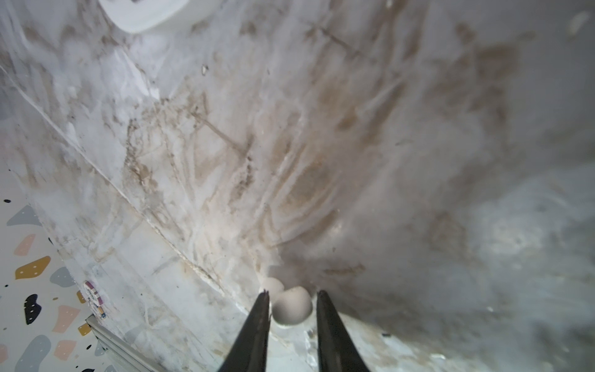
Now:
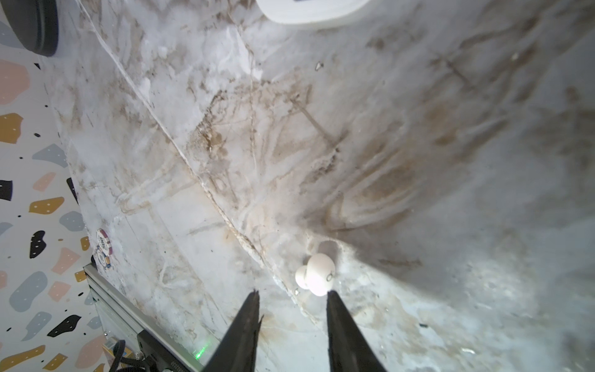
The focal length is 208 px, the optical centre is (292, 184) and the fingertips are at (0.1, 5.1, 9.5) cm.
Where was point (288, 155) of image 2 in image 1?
[208, 174]
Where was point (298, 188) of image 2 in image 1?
[228, 208]
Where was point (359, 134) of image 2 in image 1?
[264, 135]
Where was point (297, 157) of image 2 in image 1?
[217, 175]
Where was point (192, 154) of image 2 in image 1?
[130, 192]
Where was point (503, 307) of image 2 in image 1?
[459, 302]
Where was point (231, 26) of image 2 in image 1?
[117, 48]
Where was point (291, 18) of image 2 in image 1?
[142, 24]
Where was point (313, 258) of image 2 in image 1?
[264, 279]
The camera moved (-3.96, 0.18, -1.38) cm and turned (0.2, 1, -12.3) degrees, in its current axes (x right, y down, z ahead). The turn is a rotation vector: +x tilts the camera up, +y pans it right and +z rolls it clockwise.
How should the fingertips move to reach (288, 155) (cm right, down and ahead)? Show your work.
Match in image 1: (208, 174)
Lens distortion: small
Corrected for the turn = (208, 174) rotated by (-0.2, -1, 12.3) degrees = (208, 156)
Disparity in x = 208 - 288 = -80 px
Pixels from centre = 208 - 292 = -84 px
Depth = (focal length * move right - pixels from centre * move ahead) / disparity = (208 * (-3.96) - (-84) * (-1.38)) / (-80) = (-823.68 - 115.92) / (-80) = -939.6 / (-80) = 11.7 cm
Right of the camera ≈ -0.3 cm
Down from the camera ≈ -1.5 cm
Offset = (right, down, depth) - fingertips = (-0.3, -1.5, 11.7) - (0.1, 5.1, 9.5) = (-0.4, -6.6, 2.2) cm
Between the fingers? no
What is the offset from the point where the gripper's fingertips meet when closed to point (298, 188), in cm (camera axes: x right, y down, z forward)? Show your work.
Match in image 1: (228, 208)
Lens distortion: small
Corrected for the turn = (228, 208) rotated by (-0.2, -1, 12.3) degrees = (220, 194)
Disparity in x = 220 - 298 = -78 px
Pixels from centre = 220 - 292 = -72 px
Depth = (focal length * move right - pixels from centre * move ahead) / disparity = (208 * (-3.96) - (-72) * (-1.38)) / (-78) = (-823.68 - 99.36) / (-78) = -923.04 / (-78) = 11.8 cm
Right of the camera = (x - centre x) * depth / focal length = (298 - 292) * 11.8 / 208 = 0.3 cm
Down from the camera = (y - centre y) * depth / focal length = (188 - 184) * 11.8 / 208 = 0.2 cm
Offset = (right, down, depth) - fingertips = (0.3, 0.2, 11.8) - (0.1, 5.1, 9.5) = (0.2, -4.9, 2.3) cm
Between the fingers? no
